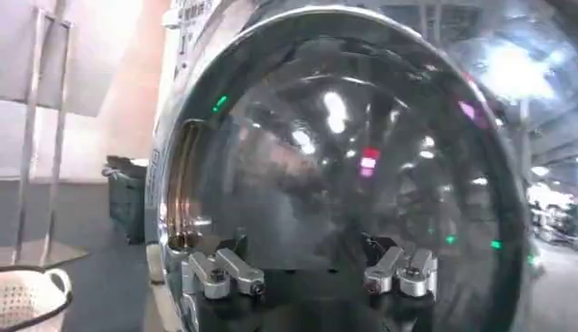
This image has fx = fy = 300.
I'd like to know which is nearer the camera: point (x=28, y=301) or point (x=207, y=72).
Point (x=207, y=72), by the look of it.
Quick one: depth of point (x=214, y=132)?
Roughly 44.6 cm from the viewpoint.
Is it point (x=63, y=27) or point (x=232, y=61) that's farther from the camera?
Point (x=63, y=27).
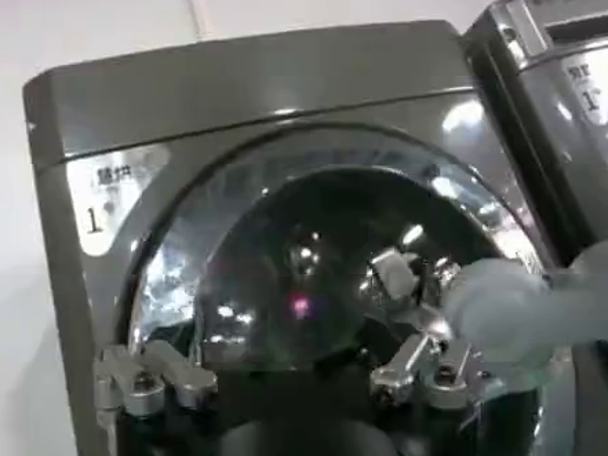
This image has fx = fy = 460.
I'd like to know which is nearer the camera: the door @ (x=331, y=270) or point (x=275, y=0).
The door @ (x=331, y=270), by the look of it.
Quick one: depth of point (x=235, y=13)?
Roughly 133.4 cm from the viewpoint.
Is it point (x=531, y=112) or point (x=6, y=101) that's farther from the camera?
Point (x=6, y=101).
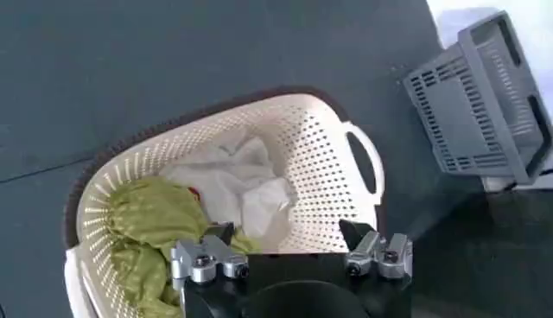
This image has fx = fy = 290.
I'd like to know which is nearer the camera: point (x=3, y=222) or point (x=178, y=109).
Point (x=3, y=222), by the look of it.
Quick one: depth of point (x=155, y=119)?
Roughly 45.3 cm from the viewpoint.
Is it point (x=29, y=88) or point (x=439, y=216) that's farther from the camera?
Point (x=439, y=216).
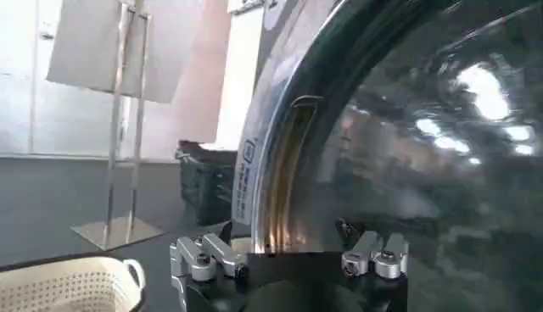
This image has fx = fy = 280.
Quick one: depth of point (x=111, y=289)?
Roughly 73.4 cm from the viewpoint.
